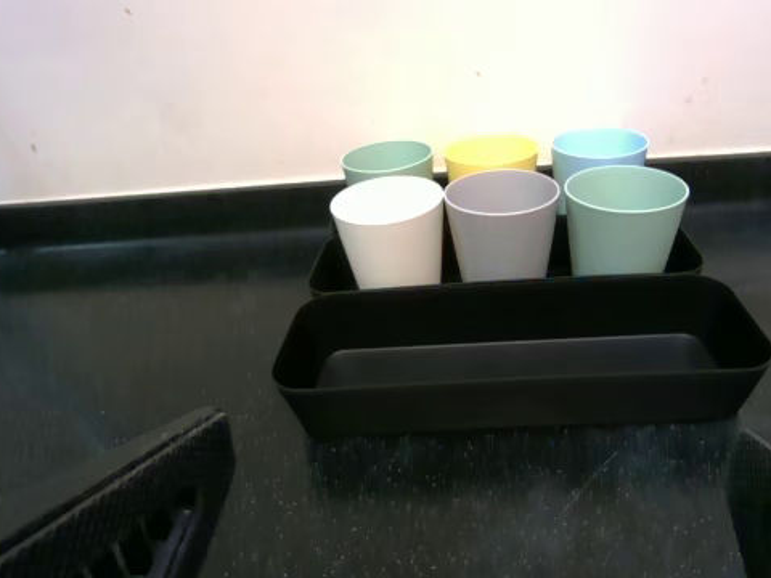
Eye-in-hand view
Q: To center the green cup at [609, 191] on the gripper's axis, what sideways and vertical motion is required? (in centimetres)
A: right by 8.9 cm; down by 2.6 cm
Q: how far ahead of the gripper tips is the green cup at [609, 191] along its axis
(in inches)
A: 11.3 in
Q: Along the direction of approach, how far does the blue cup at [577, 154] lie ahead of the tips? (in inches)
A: 12.7 in
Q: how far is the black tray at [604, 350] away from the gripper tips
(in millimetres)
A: 253 mm
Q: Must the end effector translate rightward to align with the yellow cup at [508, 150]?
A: yes
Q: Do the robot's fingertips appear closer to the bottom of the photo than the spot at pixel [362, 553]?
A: no
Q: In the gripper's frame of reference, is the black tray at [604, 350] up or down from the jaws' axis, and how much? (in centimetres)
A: down by 10.8 cm
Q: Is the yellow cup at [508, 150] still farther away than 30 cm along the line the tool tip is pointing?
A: yes
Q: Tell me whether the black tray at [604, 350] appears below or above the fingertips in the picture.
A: above
